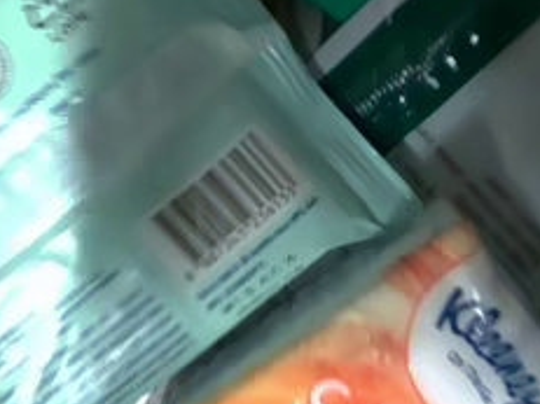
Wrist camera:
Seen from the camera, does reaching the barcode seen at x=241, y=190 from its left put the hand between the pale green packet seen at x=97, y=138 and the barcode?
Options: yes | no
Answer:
yes
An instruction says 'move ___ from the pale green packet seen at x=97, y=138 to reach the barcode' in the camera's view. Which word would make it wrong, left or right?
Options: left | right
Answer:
left
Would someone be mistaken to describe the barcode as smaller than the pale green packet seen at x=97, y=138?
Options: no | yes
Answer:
no
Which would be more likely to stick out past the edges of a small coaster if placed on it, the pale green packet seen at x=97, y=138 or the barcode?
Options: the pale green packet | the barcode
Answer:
the pale green packet
